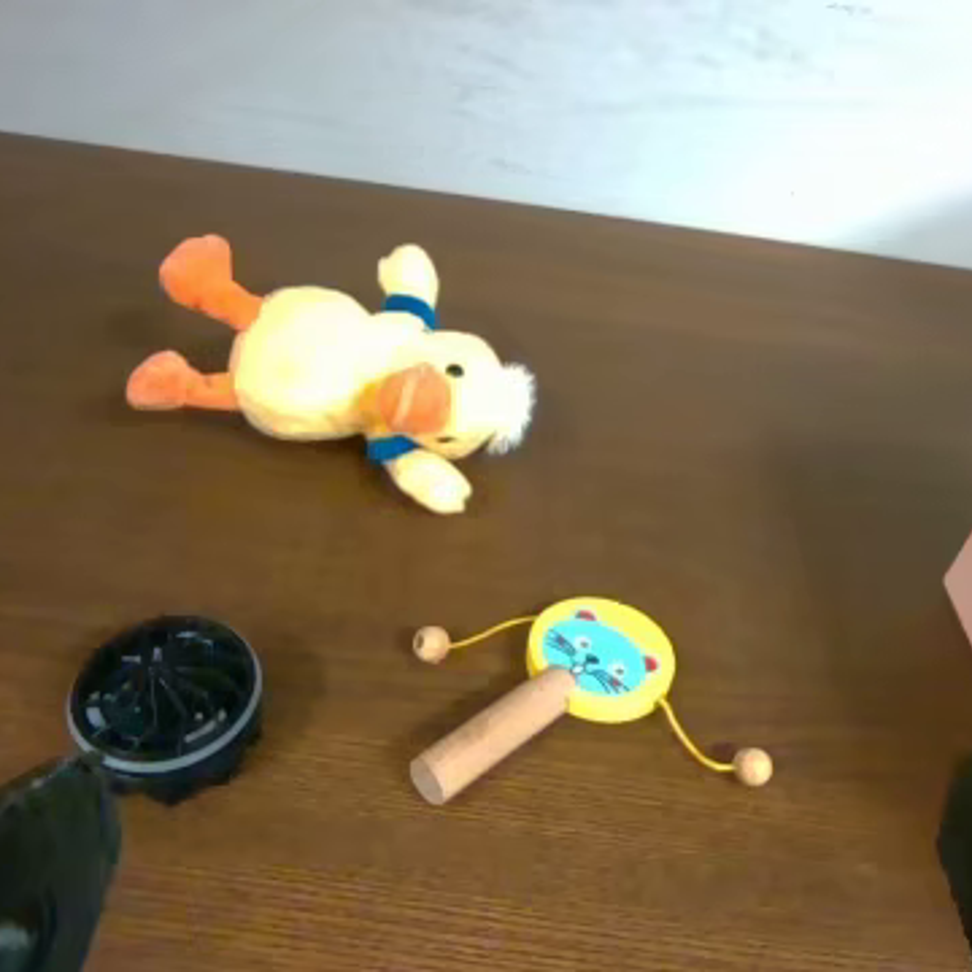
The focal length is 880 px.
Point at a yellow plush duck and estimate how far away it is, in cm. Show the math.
Pixel: (344, 373)
Edge pixels: (165, 288), (529, 415)
Span in pixels = sqrt((529 - 165)**2 + (415 - 288)**2) = 386 px
Physical span ~ 15.3 cm
Depth = focal length * physical span / span in pixels = 880 * 15.3 / 386 = 34.9 cm
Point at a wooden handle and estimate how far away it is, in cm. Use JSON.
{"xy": [473, 746], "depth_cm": 25.1}
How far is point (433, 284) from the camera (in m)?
0.368
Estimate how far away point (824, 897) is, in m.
0.245
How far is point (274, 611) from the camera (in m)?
0.299
